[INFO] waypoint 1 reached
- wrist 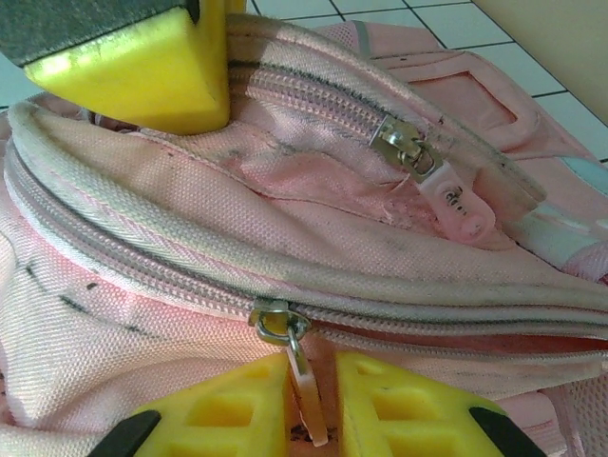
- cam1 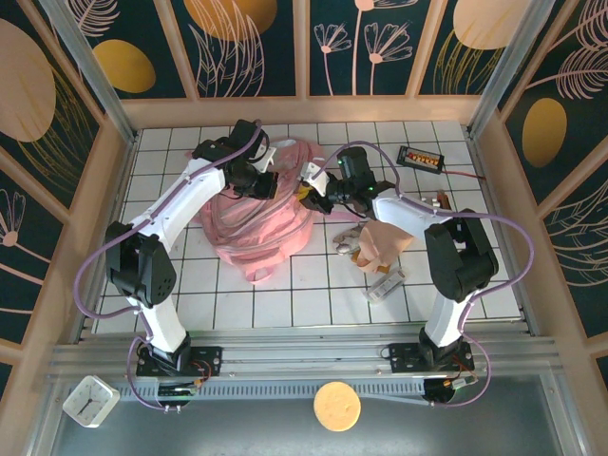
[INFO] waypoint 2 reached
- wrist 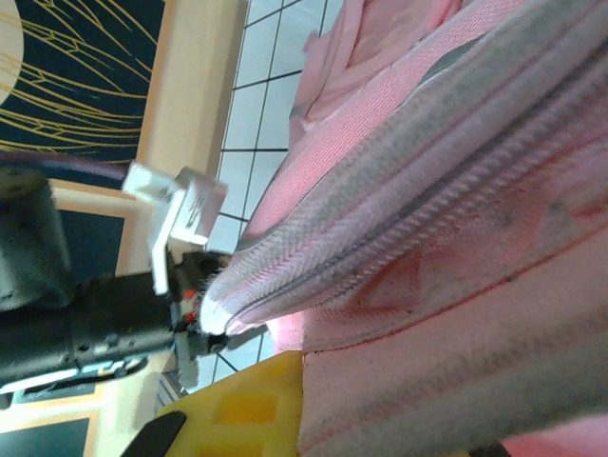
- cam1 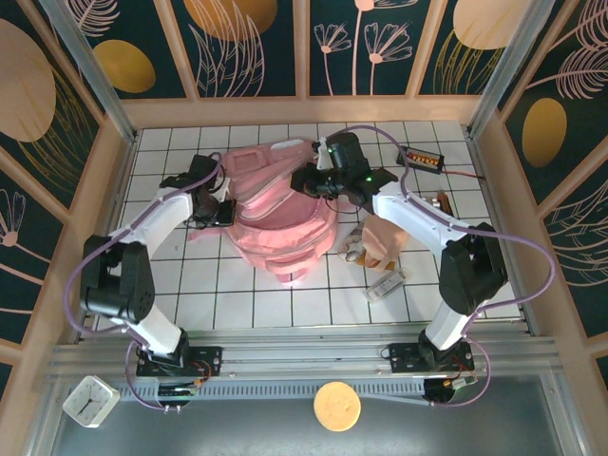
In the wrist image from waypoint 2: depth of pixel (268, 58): 53.4 centimeters
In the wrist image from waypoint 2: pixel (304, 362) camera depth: 8.1 centimeters
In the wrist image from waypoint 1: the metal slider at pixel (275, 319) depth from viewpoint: 7.8 centimeters
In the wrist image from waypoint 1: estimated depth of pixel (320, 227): 8.4 centimeters
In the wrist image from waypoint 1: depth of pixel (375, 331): 8.8 centimeters
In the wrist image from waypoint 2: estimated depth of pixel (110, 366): 23.6 centimeters
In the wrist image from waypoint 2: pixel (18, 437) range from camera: 57.4 centimeters
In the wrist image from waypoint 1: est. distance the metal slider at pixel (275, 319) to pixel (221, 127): 4.8 centimeters
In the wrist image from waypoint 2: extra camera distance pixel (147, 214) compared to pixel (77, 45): 10.2 centimeters
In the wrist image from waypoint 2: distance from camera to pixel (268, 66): 53.1 centimeters
